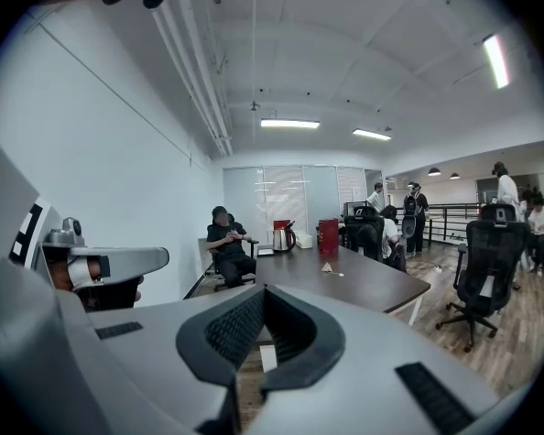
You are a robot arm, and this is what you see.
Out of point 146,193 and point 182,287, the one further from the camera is point 182,287.
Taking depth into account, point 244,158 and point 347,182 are 3.2 m apart.
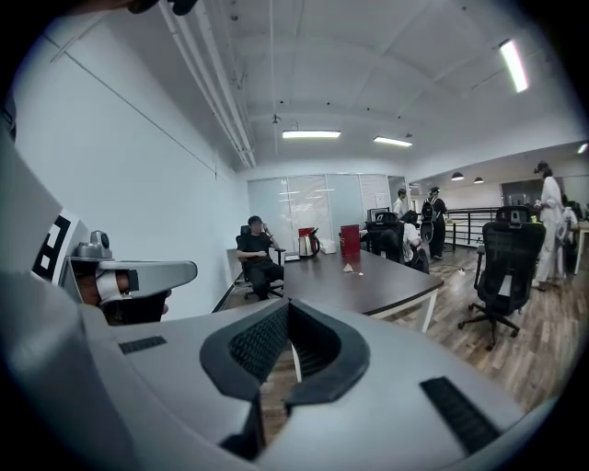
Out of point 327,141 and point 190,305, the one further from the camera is point 327,141.
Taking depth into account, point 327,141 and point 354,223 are 2.6 m apart.
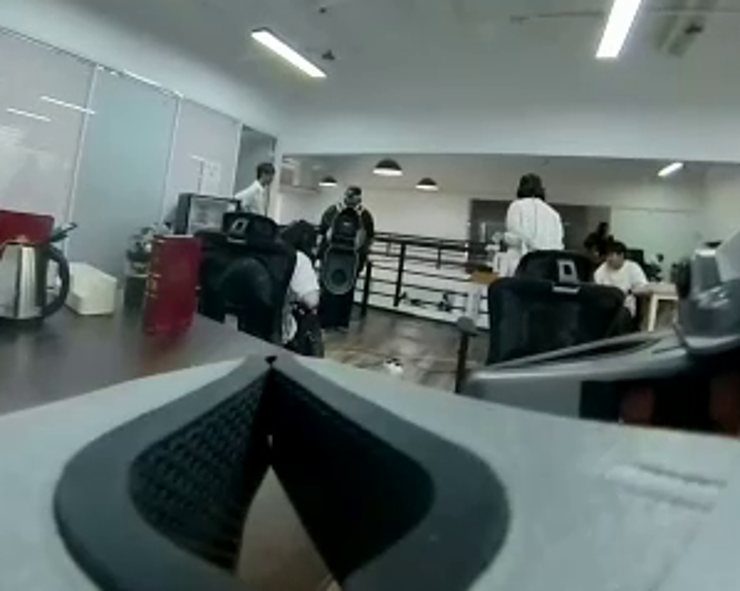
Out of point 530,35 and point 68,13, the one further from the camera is point 530,35.
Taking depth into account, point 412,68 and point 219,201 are 3.3 m apart.
